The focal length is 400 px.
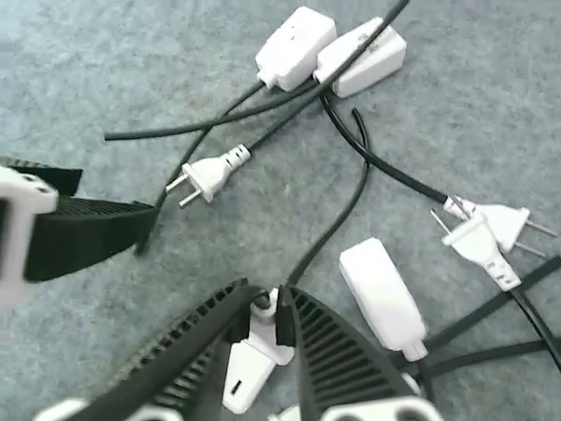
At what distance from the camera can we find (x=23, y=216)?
12.2 centimetres

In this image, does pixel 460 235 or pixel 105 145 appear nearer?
pixel 460 235

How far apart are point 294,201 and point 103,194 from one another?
118mm

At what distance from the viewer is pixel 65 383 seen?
0.210 m

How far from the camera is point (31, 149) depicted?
0.869 feet

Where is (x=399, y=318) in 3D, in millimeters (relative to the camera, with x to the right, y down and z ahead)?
(57, 52, 185)

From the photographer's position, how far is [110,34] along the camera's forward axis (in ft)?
0.935

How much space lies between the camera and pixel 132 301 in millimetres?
221

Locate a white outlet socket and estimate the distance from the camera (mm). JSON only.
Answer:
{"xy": [251, 364], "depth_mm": 190}

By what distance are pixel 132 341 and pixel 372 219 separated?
146mm

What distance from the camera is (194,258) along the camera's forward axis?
0.226 m

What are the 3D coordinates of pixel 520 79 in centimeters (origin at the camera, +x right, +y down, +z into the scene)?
(14.4, -7.5, 23.5)

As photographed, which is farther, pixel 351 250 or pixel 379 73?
pixel 379 73

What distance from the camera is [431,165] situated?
0.226m

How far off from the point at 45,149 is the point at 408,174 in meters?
0.232

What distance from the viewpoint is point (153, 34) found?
0.913 ft

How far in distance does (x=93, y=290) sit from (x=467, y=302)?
202 mm

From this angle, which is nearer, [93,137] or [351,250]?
[351,250]
